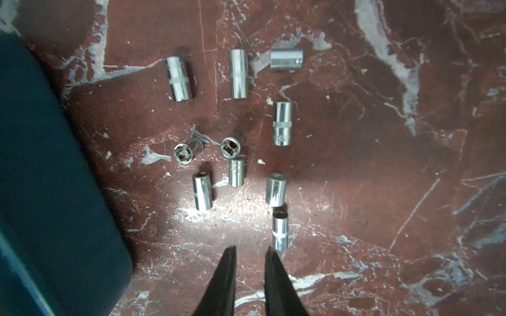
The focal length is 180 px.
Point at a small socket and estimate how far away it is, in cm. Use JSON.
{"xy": [230, 146], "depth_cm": 11.3}
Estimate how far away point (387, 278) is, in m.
0.143
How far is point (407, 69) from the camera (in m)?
0.106
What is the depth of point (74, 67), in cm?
13.0
